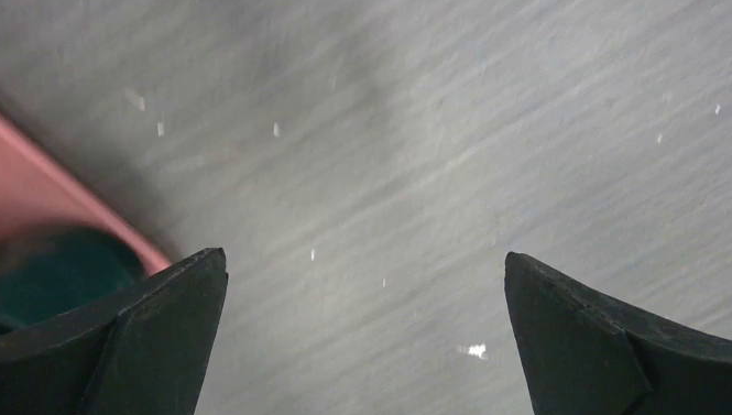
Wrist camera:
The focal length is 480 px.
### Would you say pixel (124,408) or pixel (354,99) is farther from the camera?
pixel (354,99)

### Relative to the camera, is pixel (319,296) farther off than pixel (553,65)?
yes

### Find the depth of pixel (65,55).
~217 millimeters

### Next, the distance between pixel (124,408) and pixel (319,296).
~192 millimeters

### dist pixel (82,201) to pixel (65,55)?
~71 millimeters

